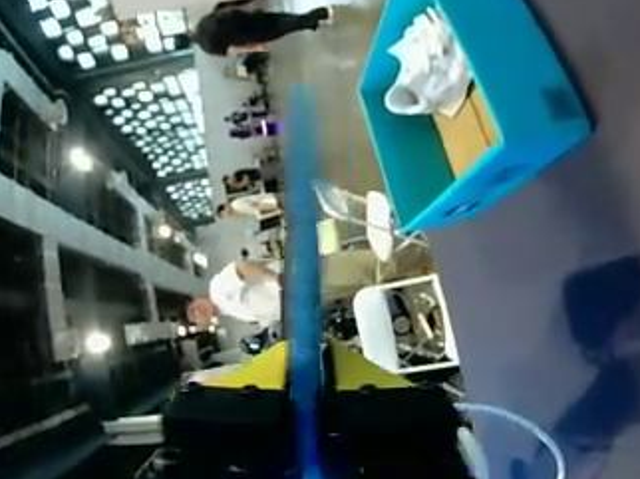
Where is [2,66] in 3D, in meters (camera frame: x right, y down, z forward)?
(-4.865, -2.474, 4.621)

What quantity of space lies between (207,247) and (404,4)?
7.857 m

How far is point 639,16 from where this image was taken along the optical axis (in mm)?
278

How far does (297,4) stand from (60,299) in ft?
18.546

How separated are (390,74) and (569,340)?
21.33 inches

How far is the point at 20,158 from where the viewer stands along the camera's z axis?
523.6cm

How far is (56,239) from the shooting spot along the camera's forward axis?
580.4 cm

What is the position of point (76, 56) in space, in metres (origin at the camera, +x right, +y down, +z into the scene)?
(-4.402, -3.166, 6.067)

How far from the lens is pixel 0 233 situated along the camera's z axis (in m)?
4.644

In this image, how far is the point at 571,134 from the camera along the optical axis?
1.298ft

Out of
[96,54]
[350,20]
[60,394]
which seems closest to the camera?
[350,20]

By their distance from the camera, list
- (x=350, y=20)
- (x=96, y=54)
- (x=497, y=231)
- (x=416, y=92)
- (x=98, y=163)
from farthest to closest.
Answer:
(x=98, y=163) → (x=96, y=54) → (x=350, y=20) → (x=497, y=231) → (x=416, y=92)

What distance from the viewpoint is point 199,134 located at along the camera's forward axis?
7.853 meters

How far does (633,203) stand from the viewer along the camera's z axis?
365 mm

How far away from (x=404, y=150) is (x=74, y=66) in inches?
306.59

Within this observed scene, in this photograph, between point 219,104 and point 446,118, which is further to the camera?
point 219,104

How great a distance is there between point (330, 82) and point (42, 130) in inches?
197.49

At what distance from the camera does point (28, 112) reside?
17.743 feet

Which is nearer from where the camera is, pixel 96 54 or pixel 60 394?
pixel 60 394

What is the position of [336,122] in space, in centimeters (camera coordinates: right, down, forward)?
(19.1, -129.8, 452.0)

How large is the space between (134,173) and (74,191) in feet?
5.697

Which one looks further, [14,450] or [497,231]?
[14,450]

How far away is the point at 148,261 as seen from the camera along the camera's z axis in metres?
7.901
